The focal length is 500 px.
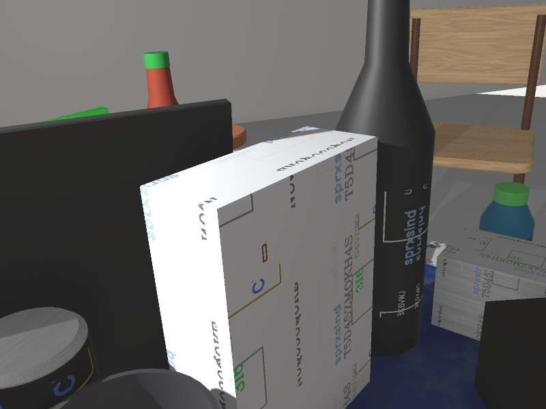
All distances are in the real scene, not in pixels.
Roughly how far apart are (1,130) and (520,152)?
146.0 centimetres

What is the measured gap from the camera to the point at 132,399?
10.49 inches

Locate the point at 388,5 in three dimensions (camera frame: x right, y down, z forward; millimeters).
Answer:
(78, -135, 335)

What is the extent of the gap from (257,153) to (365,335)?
0.167 meters

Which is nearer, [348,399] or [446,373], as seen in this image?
[348,399]

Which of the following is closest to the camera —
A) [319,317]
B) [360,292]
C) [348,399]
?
[319,317]

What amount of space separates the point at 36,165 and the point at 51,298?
9.3 centimetres

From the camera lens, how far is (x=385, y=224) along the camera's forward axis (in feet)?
1.219

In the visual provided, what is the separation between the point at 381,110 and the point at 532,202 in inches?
85.63

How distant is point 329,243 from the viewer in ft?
0.980

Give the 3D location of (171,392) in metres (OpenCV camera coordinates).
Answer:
(-0.054, 0.100, 0.264)

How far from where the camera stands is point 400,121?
34.8 centimetres

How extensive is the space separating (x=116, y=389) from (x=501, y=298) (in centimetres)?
30.6

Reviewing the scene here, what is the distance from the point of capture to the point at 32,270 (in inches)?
11.99

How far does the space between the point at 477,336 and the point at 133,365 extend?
0.288 meters

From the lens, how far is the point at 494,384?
34.6 cm

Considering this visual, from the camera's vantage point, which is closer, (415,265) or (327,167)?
(327,167)

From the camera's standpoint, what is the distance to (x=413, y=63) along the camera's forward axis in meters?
1.734

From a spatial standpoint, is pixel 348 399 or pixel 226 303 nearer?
pixel 226 303

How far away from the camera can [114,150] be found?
0.291 m

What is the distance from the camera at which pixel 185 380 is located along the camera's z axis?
0.257m

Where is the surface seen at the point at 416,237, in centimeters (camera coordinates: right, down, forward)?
(11.1, 2.6, 38.3)

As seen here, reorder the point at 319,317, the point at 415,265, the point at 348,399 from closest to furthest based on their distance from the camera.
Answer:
the point at 319,317
the point at 348,399
the point at 415,265
